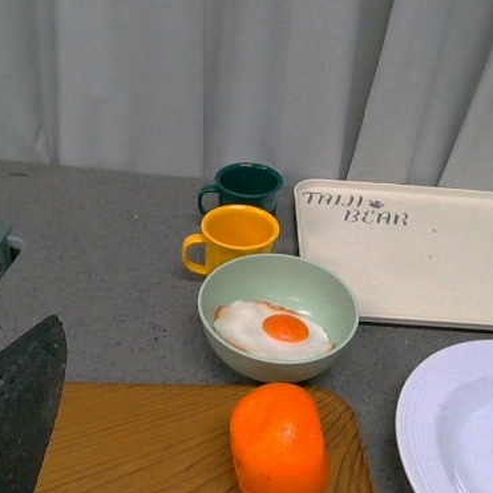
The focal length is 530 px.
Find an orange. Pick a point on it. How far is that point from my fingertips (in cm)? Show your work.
Where the fingertips would meet: at (288, 335), depth ≈ 10.2 cm
Orange: at (278, 445), depth ≈ 30.7 cm
Forward = object depth - fingertip depth = 30.7 - 10.2 = 20.5 cm
Right of the fingertips ≈ 1.5 cm
Down from the fingertips ≈ 10.1 cm
Total distance = sqrt(forward^2 + right^2 + down^2) = sqrt(20.5^2 + 1.5^2 + 10.1^2) = 22.9 cm
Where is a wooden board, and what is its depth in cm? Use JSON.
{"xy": [144, 472], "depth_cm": 35.2}
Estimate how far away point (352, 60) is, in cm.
62.4
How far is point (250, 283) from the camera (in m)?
0.49
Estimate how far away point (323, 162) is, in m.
0.70
